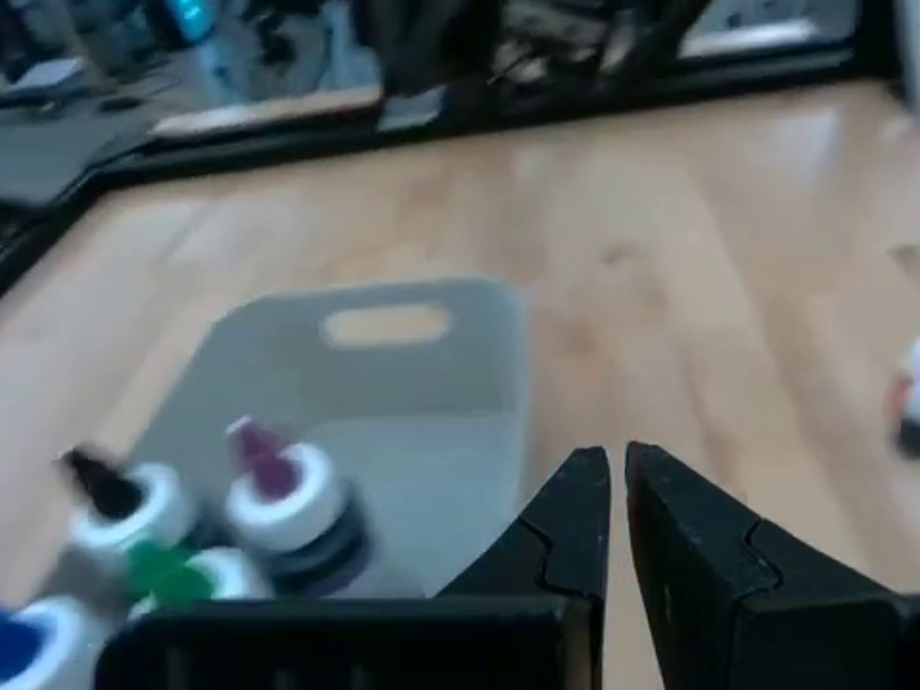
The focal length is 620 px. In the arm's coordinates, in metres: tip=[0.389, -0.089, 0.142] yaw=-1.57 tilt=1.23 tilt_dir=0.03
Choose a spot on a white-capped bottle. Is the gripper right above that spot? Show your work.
White-capped bottle: at (31, 650)
Going straight down, the gripper lands: below the picture
Gap right in the picture: about -0.141 m
Gap up in the picture: about -0.004 m
Picture right, in the arm's axes = (cos(yaw), sin(yaw)) = (cos(-1.57), sin(-1.57)) = (0.001, -1.000)
Picture up, in the arm's axes = (-sin(yaw), cos(yaw)) = (1.000, 0.001)
Move = gap right * picture right + gap up * picture up = -0.141 * (0.001, -1.000) + (-0.004) * (1.000, 0.001) = (-0.004, 0.141) m
Goal = tip + move = (0.389, -0.089) + (-0.004, 0.141) = (0.385, 0.052) m
Distance to move = sqrt((-0.004)^2 + 0.141^2) = 0.141 m
Lined up (within 0.02 m)? 0.141 >= 0.02, so no
